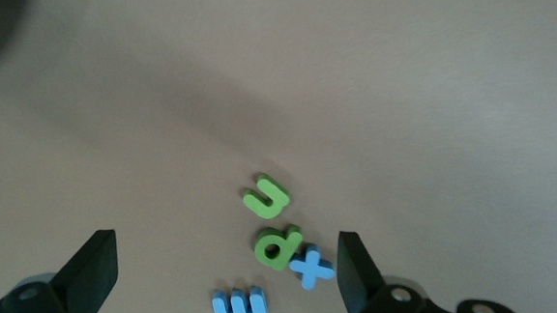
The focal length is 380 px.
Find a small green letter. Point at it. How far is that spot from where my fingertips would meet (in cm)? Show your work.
Where the fingertips would meet: at (227, 252), depth ≈ 16.4 cm
Small green letter: at (287, 244), depth ≈ 24.4 cm
Forward = object depth - fingertip depth = 24.4 - 16.4 = 8.0 cm
Right of the fingertips ≈ 3.5 cm
Down from the fingertips ≈ 2.5 cm
Distance = √(forward² + right² + down²) = √(8.0² + 3.5² + 2.5²) = 9.1 cm
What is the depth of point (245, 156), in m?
0.241
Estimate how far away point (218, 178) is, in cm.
24.6
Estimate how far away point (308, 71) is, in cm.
22.4
